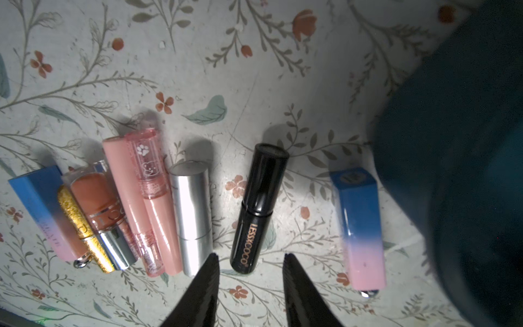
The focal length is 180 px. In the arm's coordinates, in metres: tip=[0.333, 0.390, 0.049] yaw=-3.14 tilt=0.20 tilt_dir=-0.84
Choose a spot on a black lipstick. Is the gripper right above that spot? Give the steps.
Black lipstick: at (271, 157)
Spot straight below the gripper: (259, 238)
Error right in the picture: about 0.005 m
Error up in the picture: about 0.049 m
Picture right, in the arm's axes = (cos(yaw), sin(yaw)) = (cos(-3.14), sin(-3.14)) = (-1.000, -0.002)
Picture up, in the arm's axes = (-sin(yaw), cos(yaw)) = (0.002, -1.000)
Move = error right * picture right + error up * picture up = 0.005 * (-1.000, -0.002) + 0.049 * (0.002, -1.000) = (-0.005, -0.049) m
Goal = tip + move = (0.333, 0.390) + (-0.005, -0.049) = (0.328, 0.341) m
Distance to move = sqrt((-0.005)^2 + (-0.049)^2) = 0.049 m
Lined up (within 0.02 m)? 0.049 >= 0.02, so no
